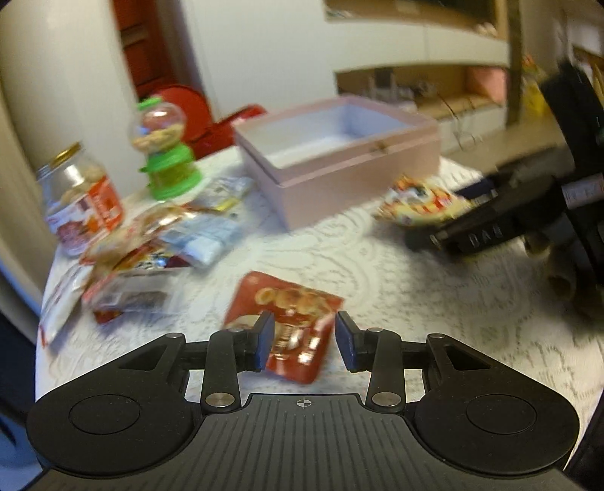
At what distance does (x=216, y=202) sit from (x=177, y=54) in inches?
32.35

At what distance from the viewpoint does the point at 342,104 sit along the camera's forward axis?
401 millimetres

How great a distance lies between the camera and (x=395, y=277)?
20.1cm

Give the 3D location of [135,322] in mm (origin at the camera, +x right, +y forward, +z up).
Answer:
(-144, 205, -62)

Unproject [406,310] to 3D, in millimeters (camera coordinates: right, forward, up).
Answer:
(69, 179, -40)

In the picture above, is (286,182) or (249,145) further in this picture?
(249,145)

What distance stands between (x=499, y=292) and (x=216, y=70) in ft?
2.690

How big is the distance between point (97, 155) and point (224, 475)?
2.253ft

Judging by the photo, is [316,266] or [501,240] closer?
[501,240]

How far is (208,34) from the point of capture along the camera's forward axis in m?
0.574

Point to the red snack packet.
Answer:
[291, 325]

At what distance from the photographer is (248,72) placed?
698 mm

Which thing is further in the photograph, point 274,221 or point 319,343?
point 274,221

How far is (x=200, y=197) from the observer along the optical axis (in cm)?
32.2

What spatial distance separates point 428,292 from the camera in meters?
0.185

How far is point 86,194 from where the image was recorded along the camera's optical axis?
0.276m

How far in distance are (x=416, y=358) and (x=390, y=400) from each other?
32 millimetres

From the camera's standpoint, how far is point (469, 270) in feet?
0.628
